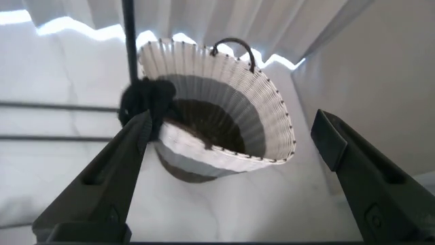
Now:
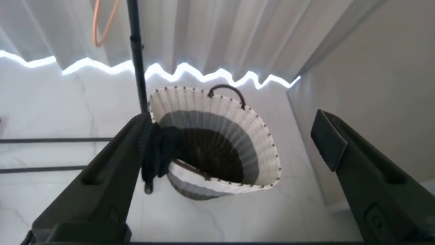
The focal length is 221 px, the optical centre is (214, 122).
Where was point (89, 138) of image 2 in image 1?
[66, 105]
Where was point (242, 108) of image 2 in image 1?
[251, 71]
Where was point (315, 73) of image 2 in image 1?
[324, 52]
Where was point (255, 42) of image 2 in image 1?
[261, 12]
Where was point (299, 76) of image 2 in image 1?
[304, 58]
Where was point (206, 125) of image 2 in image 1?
[205, 96]
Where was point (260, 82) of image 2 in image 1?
[263, 61]
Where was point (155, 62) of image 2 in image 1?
[148, 29]
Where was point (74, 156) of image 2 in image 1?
[47, 126]
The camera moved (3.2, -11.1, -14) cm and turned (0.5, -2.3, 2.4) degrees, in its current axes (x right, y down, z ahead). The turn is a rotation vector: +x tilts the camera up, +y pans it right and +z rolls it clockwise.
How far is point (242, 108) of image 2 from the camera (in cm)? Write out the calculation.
Same point in image 1: (251, 71)
Lens distortion: small
Corrected for the turn = (251, 71) rotated by (-0.5, 2.3, -2.4) degrees = (258, 71)
Shift in y = 71 - 108 = -37 px
Pixels from centre = 71 - 122 = -51 px
Depth = (focal length * move down - pixels from centre * move ahead) / shift = (221 * (-11.1) - (-51) * (-14)) / (-37) = (-2453.1 - 714) / (-37) = -3167.1 / (-37) = 85.6 cm
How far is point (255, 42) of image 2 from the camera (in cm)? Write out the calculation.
Same point in image 1: (261, 12)
Lens distortion: small
Corrected for the turn = (261, 12) rotated by (-0.5, 2.3, -2.4) degrees = (265, 11)
Shift in y = 11 - 42 = -31 px
Pixels from centre = 11 - 122 = -111 px
Depth = (focal length * move down - pixels from centre * move ahead) / shift = (221 * (-11.1) - (-111) * (-14)) / (-31) = (-2453.1 - 1554) / (-31) = -4007.1 / (-31) = 129.3 cm
